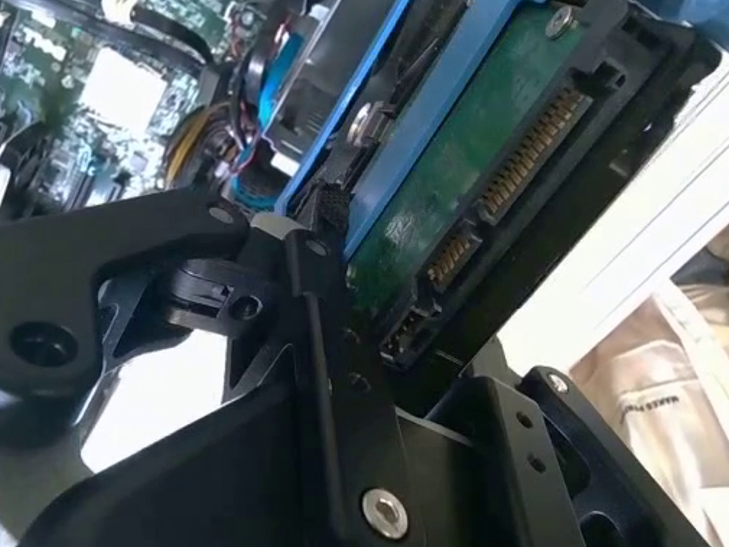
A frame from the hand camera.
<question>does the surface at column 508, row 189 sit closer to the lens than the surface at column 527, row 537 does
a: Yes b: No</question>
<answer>b</answer>
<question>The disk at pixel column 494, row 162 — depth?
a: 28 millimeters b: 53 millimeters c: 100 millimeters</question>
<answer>c</answer>
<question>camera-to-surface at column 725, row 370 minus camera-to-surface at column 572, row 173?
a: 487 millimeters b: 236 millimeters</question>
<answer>a</answer>
